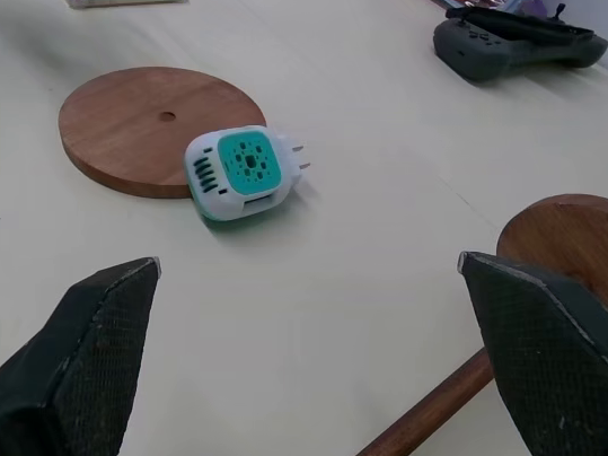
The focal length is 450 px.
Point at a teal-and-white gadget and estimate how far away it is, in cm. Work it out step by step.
Location: (243, 169)
Edges: (188, 184), (297, 157)
Span in pixels = sqrt((297 - 188)^2 + (184 - 157)^2) = 112 px
True span ≈ 6.7 cm
Depth = focal length * true span / span in pixels = 450 * 6.7 / 112 = 26.9 cm
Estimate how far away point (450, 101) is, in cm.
43.0
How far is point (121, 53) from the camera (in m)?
0.37
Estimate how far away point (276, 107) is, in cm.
36.4
